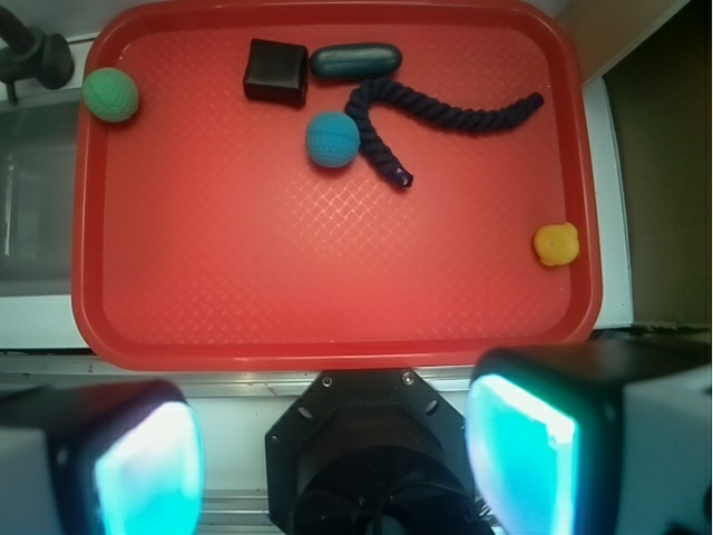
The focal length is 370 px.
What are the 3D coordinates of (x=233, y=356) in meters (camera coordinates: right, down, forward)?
(-0.076, 0.060, 0.264)

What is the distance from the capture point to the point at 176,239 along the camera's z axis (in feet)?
0.920

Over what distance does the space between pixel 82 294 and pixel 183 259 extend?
0.079 metres

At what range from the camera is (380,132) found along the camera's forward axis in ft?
0.931

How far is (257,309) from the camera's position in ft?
0.907

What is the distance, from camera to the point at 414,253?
279 mm

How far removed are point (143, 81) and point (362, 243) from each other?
0.224 m

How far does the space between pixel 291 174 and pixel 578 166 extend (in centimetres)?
22.2

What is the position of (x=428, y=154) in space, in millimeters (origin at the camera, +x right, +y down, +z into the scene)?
(70, -92, 283)

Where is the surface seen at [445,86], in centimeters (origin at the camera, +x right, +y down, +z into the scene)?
(8.5, -14.9, 28.7)

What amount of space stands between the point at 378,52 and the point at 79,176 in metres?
0.248

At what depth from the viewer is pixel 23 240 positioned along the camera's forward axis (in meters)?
0.312

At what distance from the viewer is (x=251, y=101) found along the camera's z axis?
0.942 feet

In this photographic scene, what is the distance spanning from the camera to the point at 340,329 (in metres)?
0.276

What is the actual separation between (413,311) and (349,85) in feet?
0.604

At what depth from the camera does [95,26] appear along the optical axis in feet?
0.968

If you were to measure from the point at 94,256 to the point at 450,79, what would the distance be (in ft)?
1.026

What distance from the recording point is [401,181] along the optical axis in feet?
0.883
